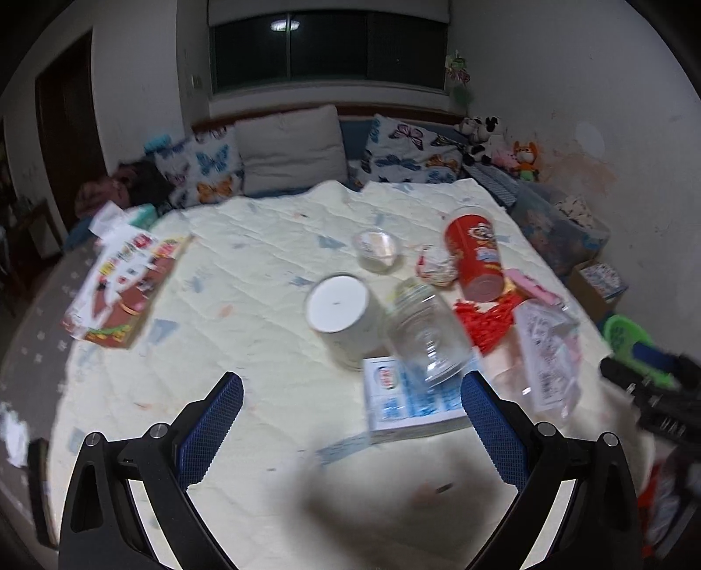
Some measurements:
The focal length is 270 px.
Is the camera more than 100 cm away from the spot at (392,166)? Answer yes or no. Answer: yes
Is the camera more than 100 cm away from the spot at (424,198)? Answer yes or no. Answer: no
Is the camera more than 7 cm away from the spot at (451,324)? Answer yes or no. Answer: yes
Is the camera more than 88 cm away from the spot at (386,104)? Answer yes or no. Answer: yes
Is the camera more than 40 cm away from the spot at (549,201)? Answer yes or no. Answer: yes
